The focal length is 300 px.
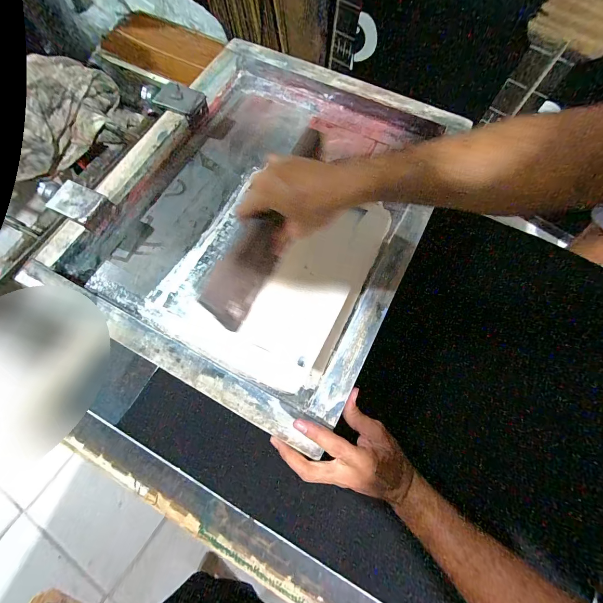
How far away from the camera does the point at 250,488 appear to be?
382mm

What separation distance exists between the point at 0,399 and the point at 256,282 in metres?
1.53

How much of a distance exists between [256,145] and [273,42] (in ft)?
3.63

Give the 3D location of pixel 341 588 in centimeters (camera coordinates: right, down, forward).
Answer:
(4.6, 32.9, 34.3)

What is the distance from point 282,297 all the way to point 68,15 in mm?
1173

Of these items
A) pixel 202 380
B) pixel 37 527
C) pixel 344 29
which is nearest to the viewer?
pixel 202 380

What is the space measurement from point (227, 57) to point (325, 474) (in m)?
0.70

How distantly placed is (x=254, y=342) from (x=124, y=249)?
0.823 feet

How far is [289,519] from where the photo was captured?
370 mm

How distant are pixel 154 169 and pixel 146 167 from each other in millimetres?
13

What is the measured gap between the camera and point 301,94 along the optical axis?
558mm

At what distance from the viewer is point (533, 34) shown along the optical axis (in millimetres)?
907

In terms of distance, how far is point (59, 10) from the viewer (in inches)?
33.40

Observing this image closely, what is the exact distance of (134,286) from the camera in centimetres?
43.4

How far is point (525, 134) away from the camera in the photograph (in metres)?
0.26

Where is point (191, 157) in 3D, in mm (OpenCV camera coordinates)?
(-188, -246, 510)

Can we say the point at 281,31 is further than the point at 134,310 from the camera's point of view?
Yes

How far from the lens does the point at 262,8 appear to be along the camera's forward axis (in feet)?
3.79

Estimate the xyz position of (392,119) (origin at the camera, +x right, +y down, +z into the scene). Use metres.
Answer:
(0.158, -0.316, 0.524)

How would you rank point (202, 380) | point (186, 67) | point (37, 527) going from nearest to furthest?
1. point (202, 380)
2. point (186, 67)
3. point (37, 527)

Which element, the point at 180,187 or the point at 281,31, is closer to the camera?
the point at 180,187

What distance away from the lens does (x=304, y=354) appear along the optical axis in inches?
15.65

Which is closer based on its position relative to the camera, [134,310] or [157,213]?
[134,310]
